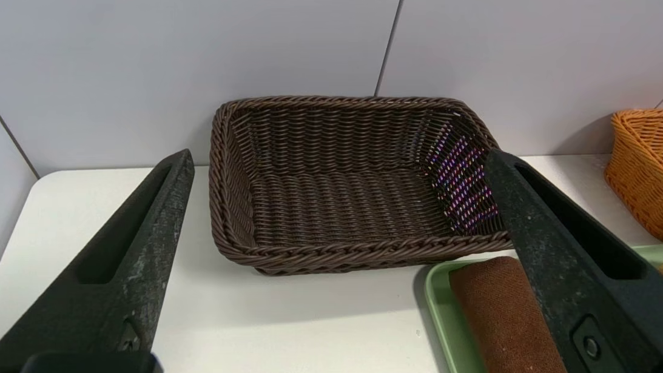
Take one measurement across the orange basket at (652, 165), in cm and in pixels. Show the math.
Real size ≈ 16.8 cm
Edge pixels: (651, 110), (651, 233)
Size in the image = 233 - 110 = 123 px
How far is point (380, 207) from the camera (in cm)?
47.0
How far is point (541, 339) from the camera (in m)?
0.33
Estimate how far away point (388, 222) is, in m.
0.46
